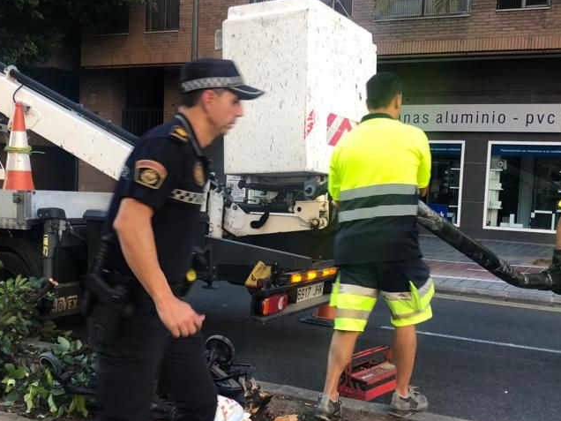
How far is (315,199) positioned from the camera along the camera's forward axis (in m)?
5.74

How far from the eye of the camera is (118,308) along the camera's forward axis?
7.89 ft

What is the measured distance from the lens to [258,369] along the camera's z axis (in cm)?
559

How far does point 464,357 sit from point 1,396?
394cm

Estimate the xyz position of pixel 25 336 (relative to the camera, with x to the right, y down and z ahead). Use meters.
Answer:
(-1.61, 0.79, 4.36)

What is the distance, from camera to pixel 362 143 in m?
4.01

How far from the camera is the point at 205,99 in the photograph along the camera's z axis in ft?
8.37

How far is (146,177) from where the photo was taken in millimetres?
2340

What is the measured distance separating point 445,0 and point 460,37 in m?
1.70

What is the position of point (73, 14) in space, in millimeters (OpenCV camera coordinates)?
(-5108, -4822, 17500)

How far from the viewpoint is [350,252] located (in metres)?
4.00

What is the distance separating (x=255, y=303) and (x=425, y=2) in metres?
12.8

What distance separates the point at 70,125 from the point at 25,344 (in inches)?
91.8

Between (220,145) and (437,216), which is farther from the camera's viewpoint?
(220,145)

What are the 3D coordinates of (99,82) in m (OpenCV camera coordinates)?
(-5.24, -3.68, 20.38)

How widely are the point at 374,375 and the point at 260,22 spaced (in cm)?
276

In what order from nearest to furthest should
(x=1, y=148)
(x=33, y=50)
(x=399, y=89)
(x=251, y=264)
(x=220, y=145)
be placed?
(x=399, y=89)
(x=251, y=264)
(x=1, y=148)
(x=220, y=145)
(x=33, y=50)

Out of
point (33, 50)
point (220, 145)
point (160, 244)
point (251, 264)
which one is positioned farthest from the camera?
point (33, 50)

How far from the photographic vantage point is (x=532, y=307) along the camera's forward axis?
908 cm

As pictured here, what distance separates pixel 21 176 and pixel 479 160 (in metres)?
12.7

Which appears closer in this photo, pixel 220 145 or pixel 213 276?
pixel 213 276

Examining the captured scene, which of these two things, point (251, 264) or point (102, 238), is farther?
point (251, 264)

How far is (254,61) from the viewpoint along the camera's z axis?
5.46m
